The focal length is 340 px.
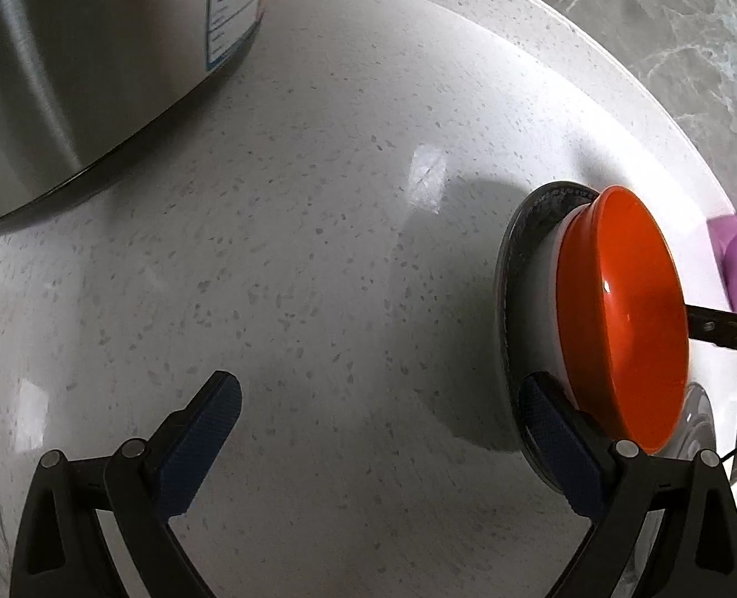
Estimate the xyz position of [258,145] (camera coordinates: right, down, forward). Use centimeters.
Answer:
(-4.9, -6.6, 13.3)

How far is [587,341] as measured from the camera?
3.40 inches

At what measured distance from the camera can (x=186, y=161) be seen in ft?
0.397

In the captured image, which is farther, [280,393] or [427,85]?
[427,85]

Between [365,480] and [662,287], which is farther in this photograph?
[662,287]

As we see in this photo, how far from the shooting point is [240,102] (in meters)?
0.134

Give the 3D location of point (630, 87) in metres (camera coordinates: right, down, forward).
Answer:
(0.281, -0.224, 0.232)

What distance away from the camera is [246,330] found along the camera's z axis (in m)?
0.117

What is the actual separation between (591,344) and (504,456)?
0.081 meters

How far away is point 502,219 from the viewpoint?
0.550 feet

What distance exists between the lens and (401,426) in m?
0.127

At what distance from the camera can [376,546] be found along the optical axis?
0.369ft

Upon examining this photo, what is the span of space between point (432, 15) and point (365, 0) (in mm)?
59

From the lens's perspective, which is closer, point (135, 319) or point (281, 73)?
point (135, 319)

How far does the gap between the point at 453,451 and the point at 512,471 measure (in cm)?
3.8

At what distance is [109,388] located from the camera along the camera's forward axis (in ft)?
0.312

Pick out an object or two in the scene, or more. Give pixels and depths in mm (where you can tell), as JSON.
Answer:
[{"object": "dark plate", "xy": [511, 278]}, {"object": "speckled counter", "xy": [308, 255], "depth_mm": 130}, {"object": "white bowl", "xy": [544, 300], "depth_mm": 106}]

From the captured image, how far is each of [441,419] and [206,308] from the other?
0.101 metres
